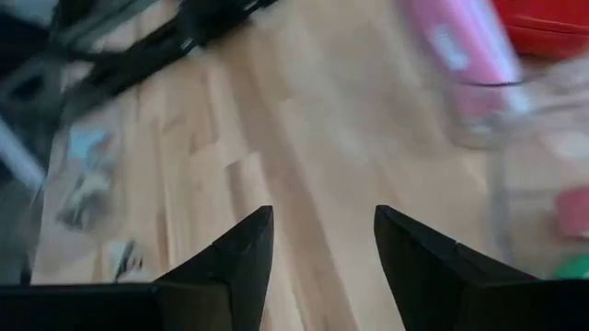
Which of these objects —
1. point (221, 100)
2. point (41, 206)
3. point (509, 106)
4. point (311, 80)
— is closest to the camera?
point (509, 106)

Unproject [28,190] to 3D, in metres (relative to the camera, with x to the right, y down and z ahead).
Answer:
(-0.427, 0.040, 0.464)

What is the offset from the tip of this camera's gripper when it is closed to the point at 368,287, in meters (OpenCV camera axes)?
(0.045, 0.080, 0.132)

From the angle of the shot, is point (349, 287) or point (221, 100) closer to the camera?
point (349, 287)

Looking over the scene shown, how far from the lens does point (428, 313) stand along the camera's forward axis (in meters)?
0.07

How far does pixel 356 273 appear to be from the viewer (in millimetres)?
249

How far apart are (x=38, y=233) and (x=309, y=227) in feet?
1.35

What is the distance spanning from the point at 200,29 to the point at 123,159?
216mm

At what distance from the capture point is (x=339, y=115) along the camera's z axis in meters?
0.31

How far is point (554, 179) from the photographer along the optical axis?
8.70 inches

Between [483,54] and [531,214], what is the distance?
0.12 metres

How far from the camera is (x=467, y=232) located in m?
0.23

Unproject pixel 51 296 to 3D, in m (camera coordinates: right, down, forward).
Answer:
(-0.030, 0.016, 0.035)

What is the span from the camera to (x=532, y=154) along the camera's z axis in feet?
0.76

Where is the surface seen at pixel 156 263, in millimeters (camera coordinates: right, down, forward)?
(-159, 109, 330)

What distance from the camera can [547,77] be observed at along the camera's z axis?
9.81 inches

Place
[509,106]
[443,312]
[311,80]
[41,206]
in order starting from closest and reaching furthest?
1. [443,312]
2. [509,106]
3. [311,80]
4. [41,206]

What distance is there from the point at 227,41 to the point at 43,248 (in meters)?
0.39

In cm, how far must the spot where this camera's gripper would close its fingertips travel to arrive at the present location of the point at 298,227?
17.9

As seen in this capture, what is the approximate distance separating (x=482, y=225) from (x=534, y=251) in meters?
0.04

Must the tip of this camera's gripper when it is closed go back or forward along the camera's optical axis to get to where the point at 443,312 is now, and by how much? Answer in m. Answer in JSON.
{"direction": "back", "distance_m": 0.044}

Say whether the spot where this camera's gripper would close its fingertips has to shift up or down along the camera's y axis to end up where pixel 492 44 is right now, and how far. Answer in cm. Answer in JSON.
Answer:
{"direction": "up", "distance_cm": 10.5}

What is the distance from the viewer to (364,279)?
0.24 metres

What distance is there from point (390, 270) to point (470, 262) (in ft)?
0.10

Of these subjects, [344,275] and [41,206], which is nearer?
[344,275]

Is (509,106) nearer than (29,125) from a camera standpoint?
Yes

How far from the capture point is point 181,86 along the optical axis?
43.0 cm
